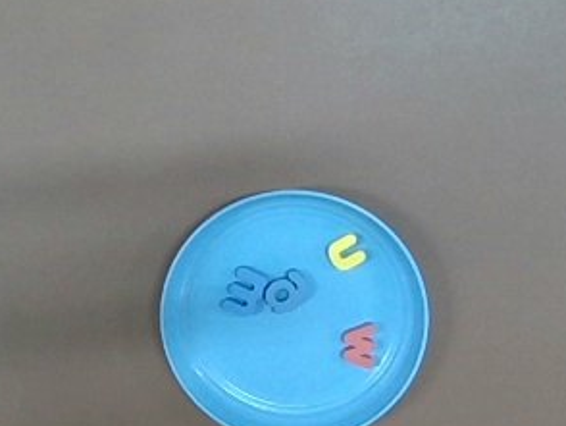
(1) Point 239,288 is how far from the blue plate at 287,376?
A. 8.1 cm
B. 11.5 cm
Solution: A
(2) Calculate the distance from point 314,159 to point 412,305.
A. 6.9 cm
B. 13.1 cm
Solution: B
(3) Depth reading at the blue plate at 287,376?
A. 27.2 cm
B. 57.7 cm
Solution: B
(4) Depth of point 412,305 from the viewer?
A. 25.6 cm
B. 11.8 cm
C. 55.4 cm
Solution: C
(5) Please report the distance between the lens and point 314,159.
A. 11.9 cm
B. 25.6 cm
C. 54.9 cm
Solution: C
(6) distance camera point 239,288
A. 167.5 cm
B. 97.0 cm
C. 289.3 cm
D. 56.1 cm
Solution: D
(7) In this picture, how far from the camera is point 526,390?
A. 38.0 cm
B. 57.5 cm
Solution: B
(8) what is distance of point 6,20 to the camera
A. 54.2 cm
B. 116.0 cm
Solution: A
